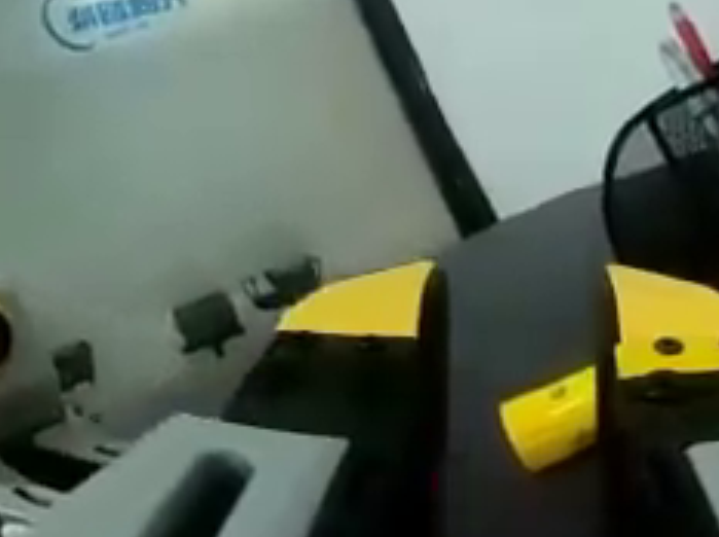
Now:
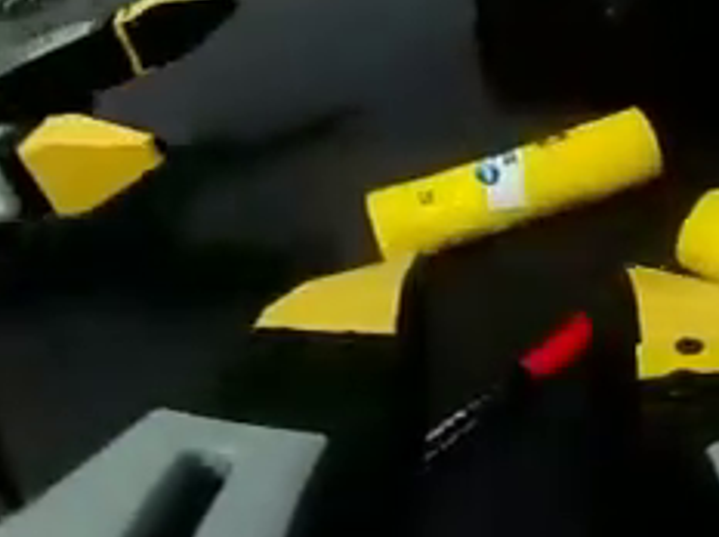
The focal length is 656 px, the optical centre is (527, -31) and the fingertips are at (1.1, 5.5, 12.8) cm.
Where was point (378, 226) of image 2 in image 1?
[511, 431]
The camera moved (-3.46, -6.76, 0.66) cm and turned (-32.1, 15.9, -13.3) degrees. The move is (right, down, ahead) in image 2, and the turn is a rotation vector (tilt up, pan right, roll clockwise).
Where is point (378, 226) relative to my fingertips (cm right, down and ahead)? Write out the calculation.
Same point in image 1: (511, 431)
Lens distortion: too large to triangulate
Depth ≈ 22.6 cm
Right of the camera ≈ -5.6 cm
Down from the camera ≈ 9.6 cm
Offset = (right, down, depth) - fingertips = (-5.6, 9.6, 22.6) - (1.1, 5.5, 12.8) = (-6.7, 4.1, 9.8) cm
Is that point where the fingertips would close? no
